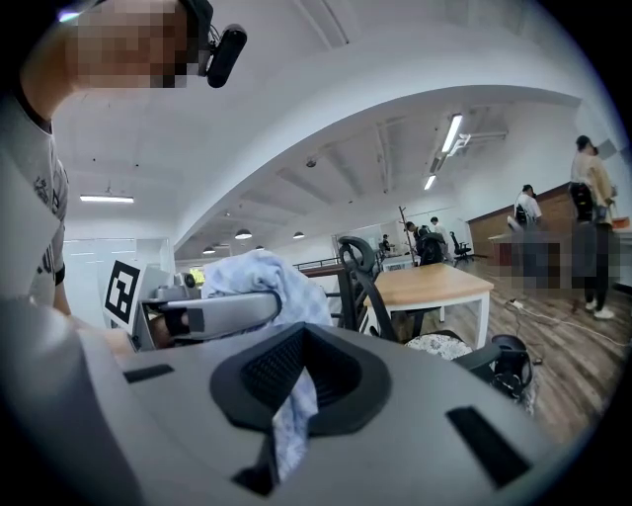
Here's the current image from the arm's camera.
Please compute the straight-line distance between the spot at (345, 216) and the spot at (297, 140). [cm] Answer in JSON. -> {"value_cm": 493.5}
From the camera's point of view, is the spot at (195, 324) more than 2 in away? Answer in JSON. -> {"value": true}
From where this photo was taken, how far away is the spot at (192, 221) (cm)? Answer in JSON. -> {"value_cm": 248.1}
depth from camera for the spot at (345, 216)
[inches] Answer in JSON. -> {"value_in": 229.5}
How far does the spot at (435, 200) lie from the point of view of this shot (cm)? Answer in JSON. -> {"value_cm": 434.2}
